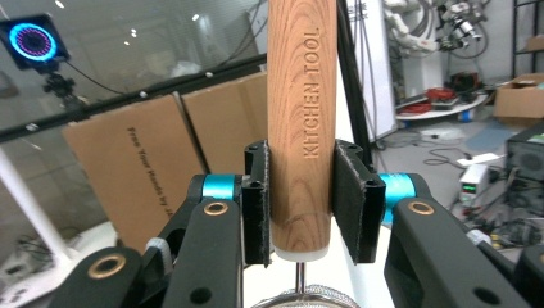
the spot at (x=130, y=163) distance from lens: 1.70 meters
farther of the spot at (x=529, y=82) and the spot at (x=118, y=202): the spot at (x=529, y=82)
the spot at (x=485, y=35) distance from viewpoint: 2.68 meters
depth of the spot at (x=527, y=162): 1.24 meters
range to the spot at (x=485, y=51): 2.73 meters
the spot at (x=527, y=162) to the spot at (x=130, y=163) dist: 2.06 meters
the spot at (x=95, y=41) depth value: 1.92 meters
dist the spot at (x=118, y=202) to the spot at (x=95, y=41): 1.13 meters
